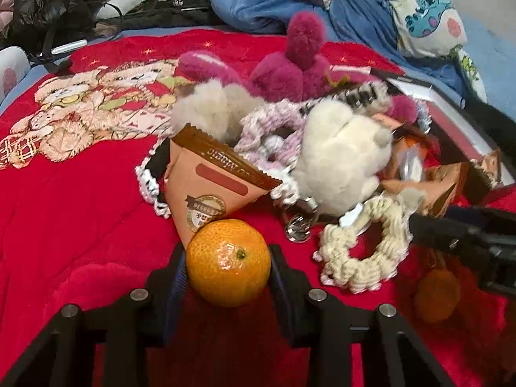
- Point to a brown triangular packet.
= (210, 184)
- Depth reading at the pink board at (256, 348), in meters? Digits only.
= Not in this picture.
